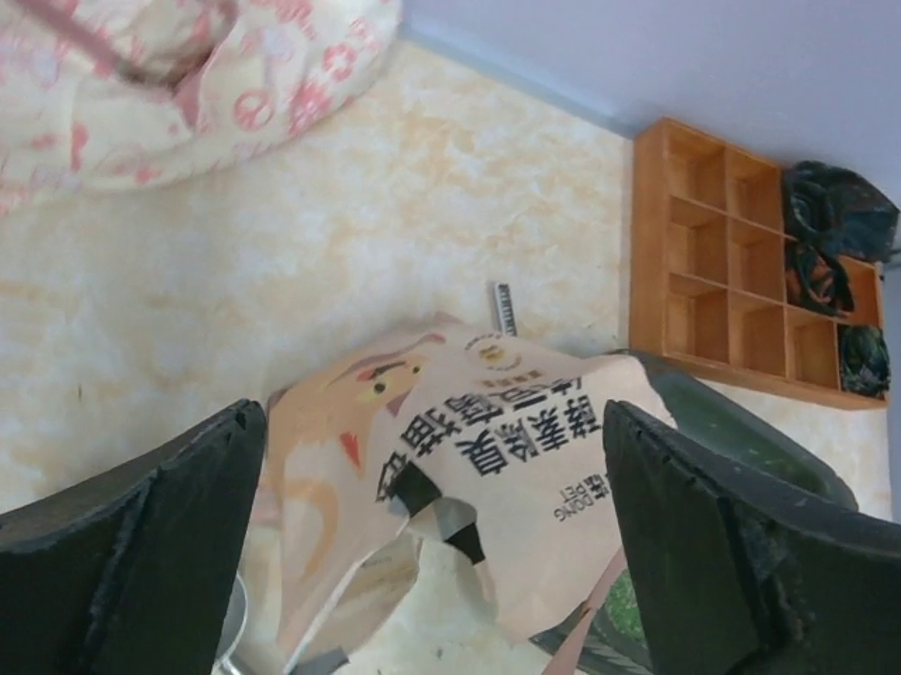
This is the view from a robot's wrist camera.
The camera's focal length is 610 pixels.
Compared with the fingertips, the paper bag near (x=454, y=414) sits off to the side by 0.4 inches to the right.
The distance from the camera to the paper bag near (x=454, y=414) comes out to 12.5 inches.
